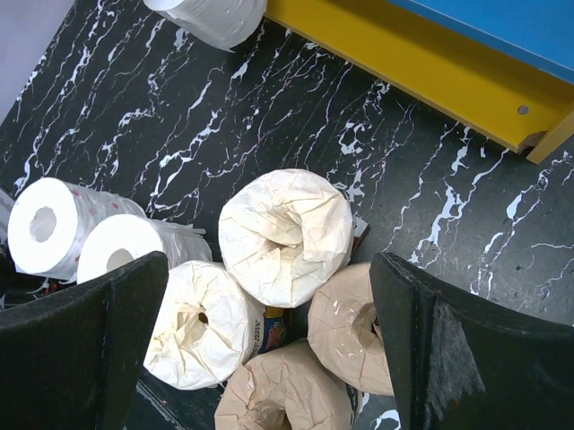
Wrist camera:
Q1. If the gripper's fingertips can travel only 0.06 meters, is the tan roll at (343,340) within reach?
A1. no

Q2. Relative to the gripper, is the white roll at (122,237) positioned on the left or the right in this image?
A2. left

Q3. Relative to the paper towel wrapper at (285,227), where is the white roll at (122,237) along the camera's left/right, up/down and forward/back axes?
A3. left 0.170 meters, then down 0.012 meters, then forward 0.059 meters

